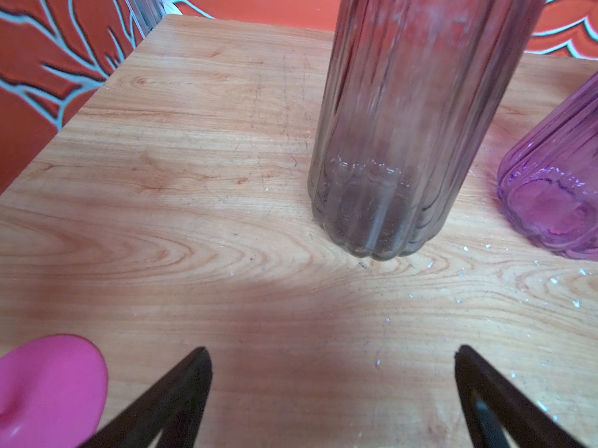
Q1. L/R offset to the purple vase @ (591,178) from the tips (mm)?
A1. Right by 163 mm.

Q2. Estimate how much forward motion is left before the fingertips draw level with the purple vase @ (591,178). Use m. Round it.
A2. 0.09 m.

